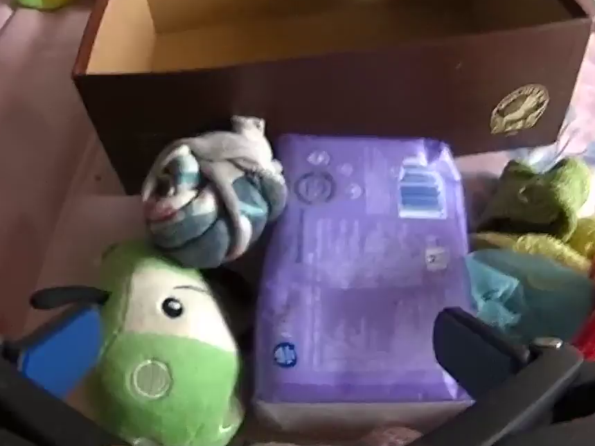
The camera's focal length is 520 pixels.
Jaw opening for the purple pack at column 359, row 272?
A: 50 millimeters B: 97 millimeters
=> B
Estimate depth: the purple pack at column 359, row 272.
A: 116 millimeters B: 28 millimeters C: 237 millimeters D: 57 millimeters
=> C
